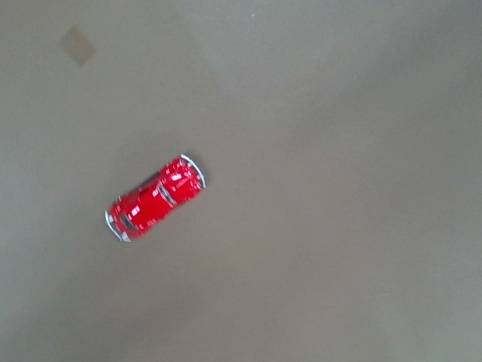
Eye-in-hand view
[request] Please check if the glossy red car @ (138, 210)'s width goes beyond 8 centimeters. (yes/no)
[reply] No
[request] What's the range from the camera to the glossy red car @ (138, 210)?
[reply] The depth is 41.8 centimeters.
